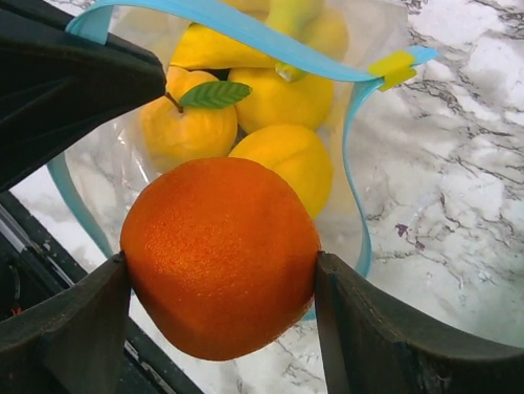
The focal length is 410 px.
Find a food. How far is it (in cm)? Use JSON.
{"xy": [221, 244], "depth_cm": 12.3}
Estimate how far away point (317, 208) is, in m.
0.252
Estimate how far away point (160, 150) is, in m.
0.260
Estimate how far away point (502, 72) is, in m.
0.285
